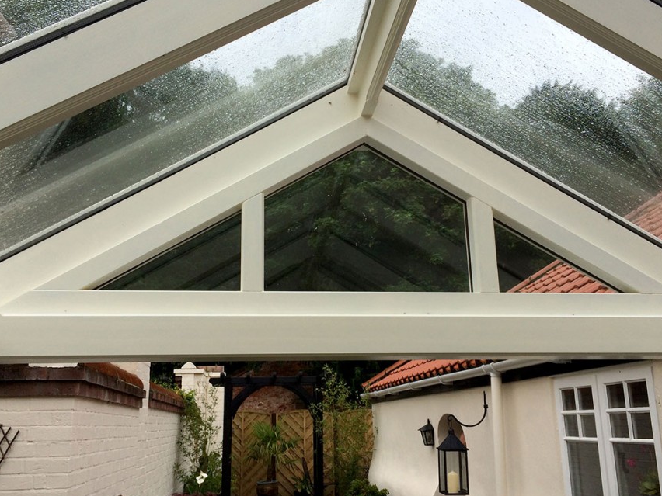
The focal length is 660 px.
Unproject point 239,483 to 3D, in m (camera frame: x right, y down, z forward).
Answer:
(-1.83, 4.74, 13.28)

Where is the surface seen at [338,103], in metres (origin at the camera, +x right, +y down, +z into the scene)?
(0.04, -0.86, 3.95)

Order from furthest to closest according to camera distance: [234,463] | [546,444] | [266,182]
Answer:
[234,463], [546,444], [266,182]

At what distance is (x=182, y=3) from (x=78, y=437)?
2584 millimetres

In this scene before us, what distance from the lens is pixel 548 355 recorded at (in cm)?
329

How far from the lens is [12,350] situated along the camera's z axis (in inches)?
117

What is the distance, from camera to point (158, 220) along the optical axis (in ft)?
11.3

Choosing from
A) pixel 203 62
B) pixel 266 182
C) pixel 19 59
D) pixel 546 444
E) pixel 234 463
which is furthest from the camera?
pixel 234 463

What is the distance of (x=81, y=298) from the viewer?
3.17 m

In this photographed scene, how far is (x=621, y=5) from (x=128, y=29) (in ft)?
5.73

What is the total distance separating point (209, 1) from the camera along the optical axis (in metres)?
2.15

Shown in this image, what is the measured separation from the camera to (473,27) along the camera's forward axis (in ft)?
10.4

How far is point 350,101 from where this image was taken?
156 inches

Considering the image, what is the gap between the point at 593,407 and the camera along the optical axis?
4.70 metres

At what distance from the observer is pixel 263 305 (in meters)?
3.33

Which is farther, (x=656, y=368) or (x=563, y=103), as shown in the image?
(x=656, y=368)

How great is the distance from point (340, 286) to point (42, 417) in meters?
1.76

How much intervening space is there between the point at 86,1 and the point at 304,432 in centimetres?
1236

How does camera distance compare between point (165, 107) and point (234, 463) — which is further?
point (234, 463)

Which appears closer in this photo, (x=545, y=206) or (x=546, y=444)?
(x=545, y=206)

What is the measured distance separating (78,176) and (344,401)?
334 inches

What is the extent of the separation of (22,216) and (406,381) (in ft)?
18.9

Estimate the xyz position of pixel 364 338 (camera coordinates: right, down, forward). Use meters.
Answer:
(0.17, 0.44, 3.23)
